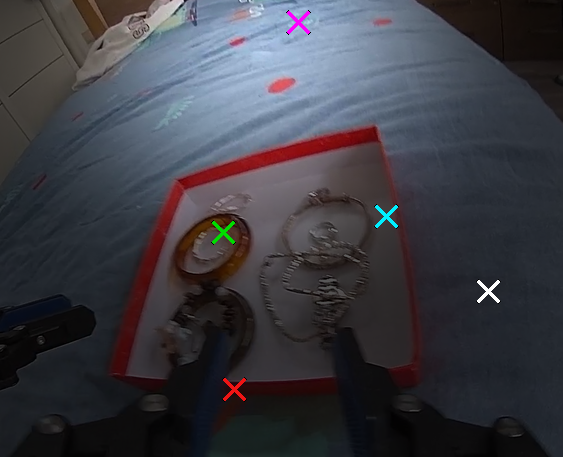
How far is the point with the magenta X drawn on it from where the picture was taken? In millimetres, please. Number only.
748
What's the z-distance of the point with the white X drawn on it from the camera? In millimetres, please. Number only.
188
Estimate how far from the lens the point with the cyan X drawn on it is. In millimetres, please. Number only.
252
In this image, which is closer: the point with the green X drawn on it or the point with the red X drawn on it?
point with the red X drawn on it
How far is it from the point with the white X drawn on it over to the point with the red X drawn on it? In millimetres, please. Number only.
167
